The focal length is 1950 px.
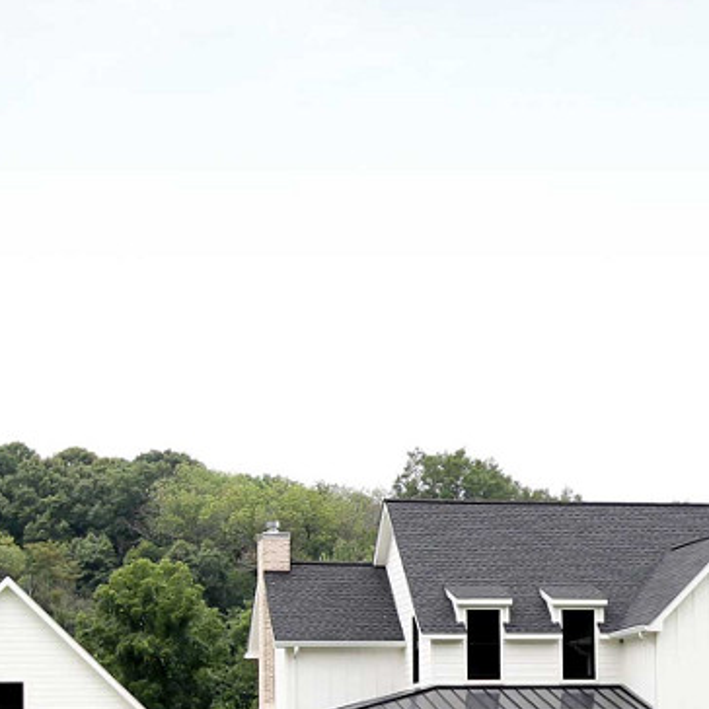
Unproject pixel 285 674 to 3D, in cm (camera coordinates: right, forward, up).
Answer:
(-157, 4416, -730)

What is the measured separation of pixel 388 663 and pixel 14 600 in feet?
28.0

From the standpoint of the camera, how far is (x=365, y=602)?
45.3m

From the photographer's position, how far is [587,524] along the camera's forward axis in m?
46.4

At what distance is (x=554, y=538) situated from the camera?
1800 inches

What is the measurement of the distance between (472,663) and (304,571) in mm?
5736

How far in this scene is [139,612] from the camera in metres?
66.4

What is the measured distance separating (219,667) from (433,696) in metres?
27.1

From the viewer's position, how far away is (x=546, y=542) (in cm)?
4553

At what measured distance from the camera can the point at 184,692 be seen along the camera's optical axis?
66.8 m

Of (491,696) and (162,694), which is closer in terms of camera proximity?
(491,696)

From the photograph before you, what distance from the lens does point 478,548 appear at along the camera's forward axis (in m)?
44.9

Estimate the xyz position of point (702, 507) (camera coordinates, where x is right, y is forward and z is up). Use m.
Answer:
(8.51, 47.51, -3.75)

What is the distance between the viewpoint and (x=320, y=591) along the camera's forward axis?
45726 millimetres

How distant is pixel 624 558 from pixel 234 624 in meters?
29.5

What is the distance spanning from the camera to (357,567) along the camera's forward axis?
154ft

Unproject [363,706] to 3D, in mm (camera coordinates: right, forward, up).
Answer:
(183, 40515, -7350)

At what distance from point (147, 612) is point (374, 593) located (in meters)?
22.3

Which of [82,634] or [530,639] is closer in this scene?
[530,639]

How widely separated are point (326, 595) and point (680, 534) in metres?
8.60

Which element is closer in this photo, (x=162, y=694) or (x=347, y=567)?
(x=347, y=567)
